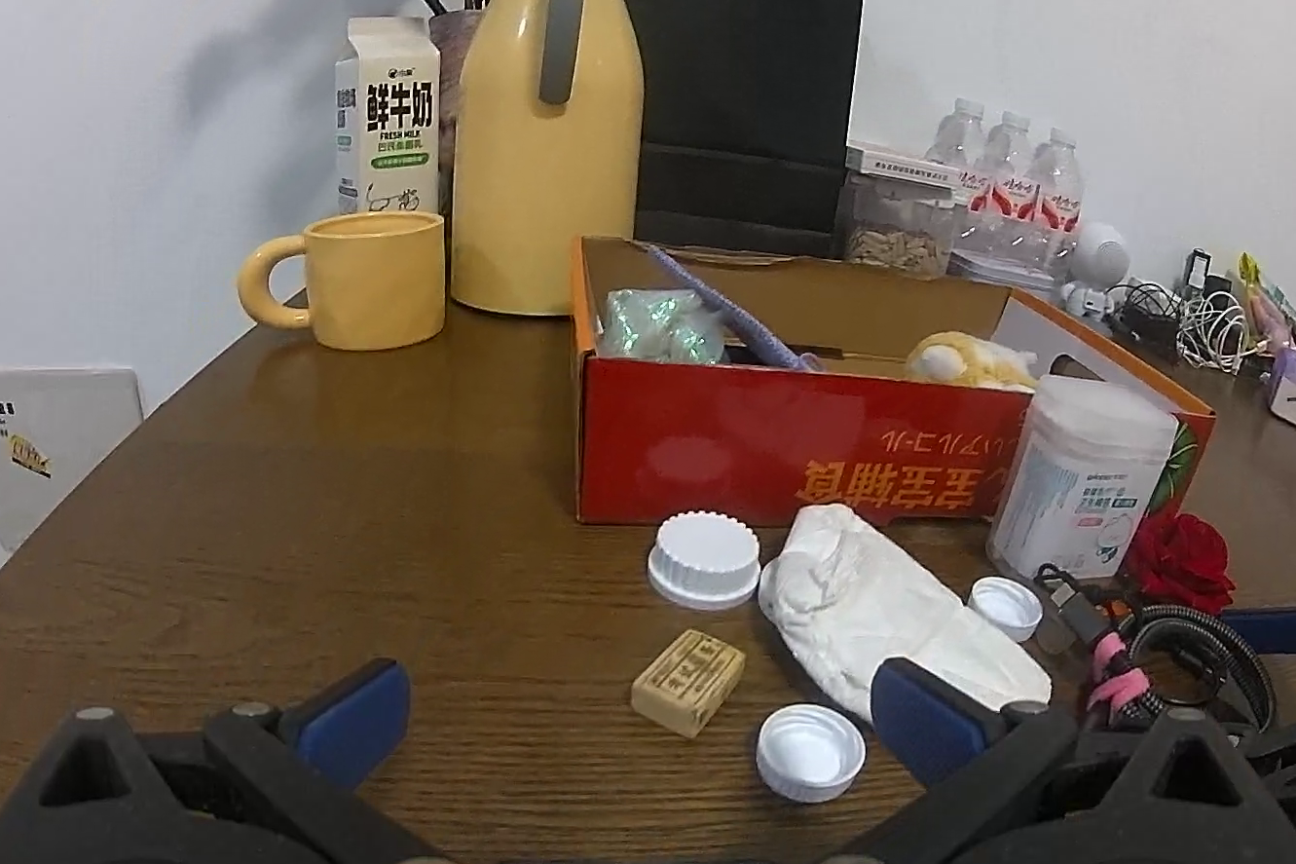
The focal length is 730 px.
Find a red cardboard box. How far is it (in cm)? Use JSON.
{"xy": [744, 459], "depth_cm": 27.5}
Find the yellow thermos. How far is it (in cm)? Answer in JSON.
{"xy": [546, 117], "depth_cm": 43.8}
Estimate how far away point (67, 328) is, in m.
0.73
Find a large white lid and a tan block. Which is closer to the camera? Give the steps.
Large white lid: pixel (705, 560), depth ≈ 24.7 cm
Tan block: pixel (687, 680), depth ≈ 20.2 cm
Compare the depths: 20.2 < 24.7
Closer to the camera: tan block
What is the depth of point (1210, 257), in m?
0.71
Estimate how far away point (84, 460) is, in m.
0.82
